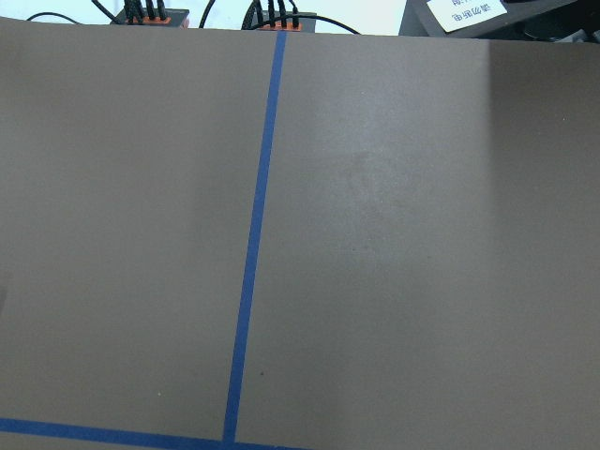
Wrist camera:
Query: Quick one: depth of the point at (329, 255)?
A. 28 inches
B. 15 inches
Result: B
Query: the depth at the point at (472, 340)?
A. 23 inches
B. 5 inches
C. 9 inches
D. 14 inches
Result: D
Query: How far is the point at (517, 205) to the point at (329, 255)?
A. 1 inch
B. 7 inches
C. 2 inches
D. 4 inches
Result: B
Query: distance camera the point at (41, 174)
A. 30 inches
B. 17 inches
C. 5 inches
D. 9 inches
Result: B
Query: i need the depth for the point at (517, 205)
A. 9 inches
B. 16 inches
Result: B
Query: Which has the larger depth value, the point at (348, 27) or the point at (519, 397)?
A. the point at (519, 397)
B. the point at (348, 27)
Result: B
